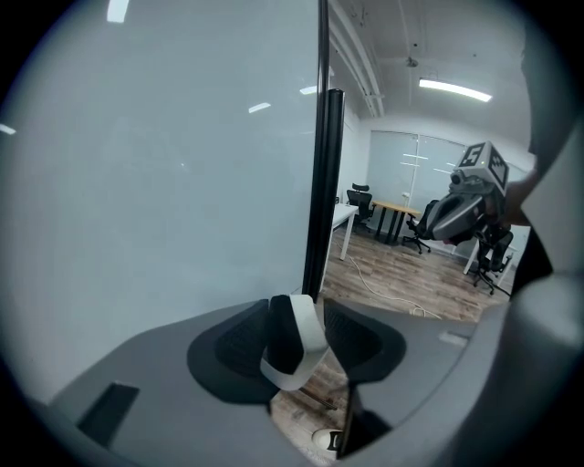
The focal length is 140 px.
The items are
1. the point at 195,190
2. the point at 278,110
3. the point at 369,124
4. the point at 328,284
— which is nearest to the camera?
the point at 195,190

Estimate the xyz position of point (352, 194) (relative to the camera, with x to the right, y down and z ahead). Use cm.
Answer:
(127.0, -82.8, 278.4)

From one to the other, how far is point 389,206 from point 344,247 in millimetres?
1434

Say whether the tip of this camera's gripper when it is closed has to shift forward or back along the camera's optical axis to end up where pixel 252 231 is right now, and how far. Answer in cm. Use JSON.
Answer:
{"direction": "back", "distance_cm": 2.2}

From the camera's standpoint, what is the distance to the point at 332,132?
0.123 meters

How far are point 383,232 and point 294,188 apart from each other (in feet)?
11.831

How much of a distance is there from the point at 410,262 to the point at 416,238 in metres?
1.001

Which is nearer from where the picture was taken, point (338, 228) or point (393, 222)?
point (393, 222)

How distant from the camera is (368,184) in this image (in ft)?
10.533

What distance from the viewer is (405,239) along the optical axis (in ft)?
9.036

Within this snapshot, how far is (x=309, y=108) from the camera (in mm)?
97

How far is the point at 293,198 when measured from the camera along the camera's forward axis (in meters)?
0.115

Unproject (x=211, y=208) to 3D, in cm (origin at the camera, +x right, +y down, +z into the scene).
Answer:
(-4.1, -1.2, 6.2)

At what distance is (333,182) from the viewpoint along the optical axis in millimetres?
151

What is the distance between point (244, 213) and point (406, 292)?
6.644ft

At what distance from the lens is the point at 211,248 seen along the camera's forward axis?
0.067 meters

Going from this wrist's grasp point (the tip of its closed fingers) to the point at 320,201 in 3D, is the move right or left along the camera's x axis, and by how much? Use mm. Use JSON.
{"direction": "right", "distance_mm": 23}

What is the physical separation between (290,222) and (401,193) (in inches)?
149.52

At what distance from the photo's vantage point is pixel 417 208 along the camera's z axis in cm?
257.4

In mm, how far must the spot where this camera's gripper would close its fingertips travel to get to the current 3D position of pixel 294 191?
89

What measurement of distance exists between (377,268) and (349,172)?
2.139 meters

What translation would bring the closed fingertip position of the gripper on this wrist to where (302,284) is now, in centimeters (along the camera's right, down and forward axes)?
(0.4, 1.7, 7.4)

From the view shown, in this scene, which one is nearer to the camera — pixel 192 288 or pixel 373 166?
pixel 192 288

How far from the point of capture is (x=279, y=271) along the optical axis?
12.7 centimetres

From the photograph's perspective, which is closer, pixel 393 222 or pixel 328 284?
pixel 328 284

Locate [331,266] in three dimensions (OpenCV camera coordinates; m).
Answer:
(0.514, 0.459, 1.803)

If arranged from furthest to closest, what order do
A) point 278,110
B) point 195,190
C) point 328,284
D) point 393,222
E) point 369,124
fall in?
point 369,124, point 393,222, point 328,284, point 278,110, point 195,190
